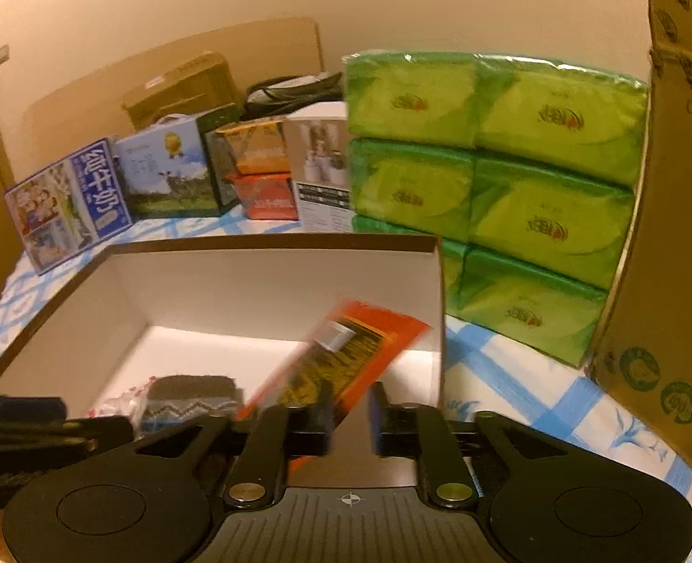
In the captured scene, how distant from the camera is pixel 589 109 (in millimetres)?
181

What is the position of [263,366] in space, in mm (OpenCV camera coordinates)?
(-78, 79, 318)

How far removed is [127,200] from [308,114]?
0.541m

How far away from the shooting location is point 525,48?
636 millimetres

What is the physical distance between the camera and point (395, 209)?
33.6cm

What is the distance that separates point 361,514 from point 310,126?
0.416 m

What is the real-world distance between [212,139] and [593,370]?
0.647 meters

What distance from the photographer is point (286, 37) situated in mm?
1337

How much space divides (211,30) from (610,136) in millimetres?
1598

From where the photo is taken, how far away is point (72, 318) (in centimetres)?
27.6

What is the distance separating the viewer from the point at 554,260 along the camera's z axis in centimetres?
24.8

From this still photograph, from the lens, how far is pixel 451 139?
26.7cm

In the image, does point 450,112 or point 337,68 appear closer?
point 450,112

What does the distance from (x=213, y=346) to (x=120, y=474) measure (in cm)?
31.1

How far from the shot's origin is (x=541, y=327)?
276mm

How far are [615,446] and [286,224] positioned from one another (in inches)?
21.18

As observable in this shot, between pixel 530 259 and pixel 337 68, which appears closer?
pixel 530 259

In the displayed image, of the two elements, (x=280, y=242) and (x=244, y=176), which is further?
(x=244, y=176)

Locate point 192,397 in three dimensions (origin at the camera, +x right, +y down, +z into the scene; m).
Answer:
(-0.129, 0.095, 0.265)

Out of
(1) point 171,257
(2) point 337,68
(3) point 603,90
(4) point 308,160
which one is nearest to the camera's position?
(3) point 603,90

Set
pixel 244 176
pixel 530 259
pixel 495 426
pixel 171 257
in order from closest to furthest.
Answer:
pixel 495 426, pixel 530 259, pixel 171 257, pixel 244 176

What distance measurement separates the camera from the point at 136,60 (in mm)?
1071

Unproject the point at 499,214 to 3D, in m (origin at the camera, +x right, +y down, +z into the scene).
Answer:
(0.125, -0.056, 0.267)
